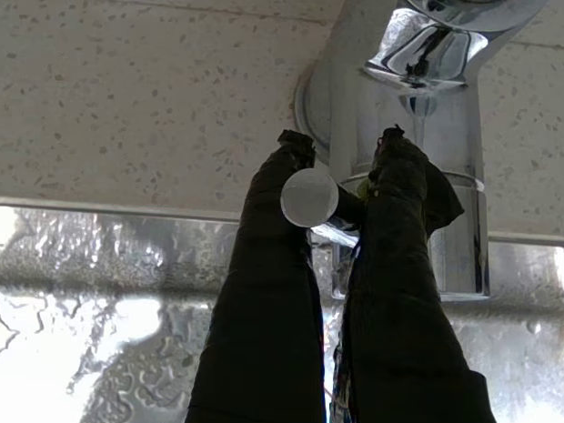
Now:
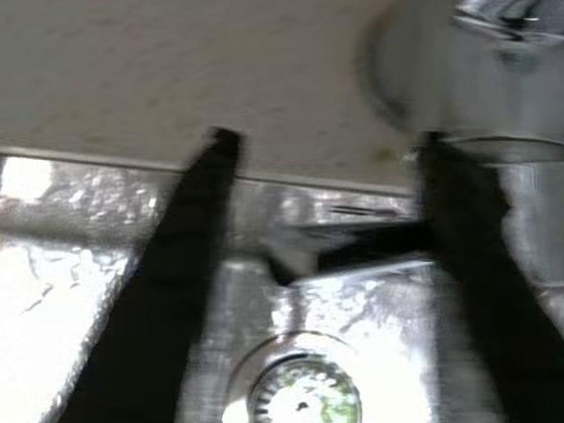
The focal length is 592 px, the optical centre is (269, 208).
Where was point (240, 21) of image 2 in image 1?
[183, 73]
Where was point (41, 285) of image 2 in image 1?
[6, 331]
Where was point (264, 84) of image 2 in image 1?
[206, 130]
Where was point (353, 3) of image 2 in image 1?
[286, 54]
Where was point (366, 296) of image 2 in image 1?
hidden
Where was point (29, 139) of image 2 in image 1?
out of view
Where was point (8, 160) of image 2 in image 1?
out of view
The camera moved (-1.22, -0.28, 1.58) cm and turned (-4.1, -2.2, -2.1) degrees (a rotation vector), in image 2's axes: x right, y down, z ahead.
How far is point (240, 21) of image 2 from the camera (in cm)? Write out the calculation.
Same point in image 1: (183, 73)
Lens distortion: small
Without the rotation = (183, 73) rotated by (4.1, 2.2, 2.1) degrees = (211, 26)
Parallax in x = 211 - 240 = -29 px
Pixels from centre = 211 - 269 = -58 px
Depth = (focal length * move right - pixels from centre * move ahead) / parallax = (592 * (-1.22) - (-58) * 1.58) / (-29) = (-722.24 - (-91.64)) / (-29) = -630.6 / (-29) = 21.7 cm
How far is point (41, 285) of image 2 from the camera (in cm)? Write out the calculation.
Same point in image 1: (6, 331)
Lens distortion: small
Without the rotation = (6, 331) rotated by (4.1, 2.2, 2.1) degrees = (32, 277)
Parallax in x = 32 - 41 = -9 px, too small to triangulate
Estimated depth ~ 40.0 cm
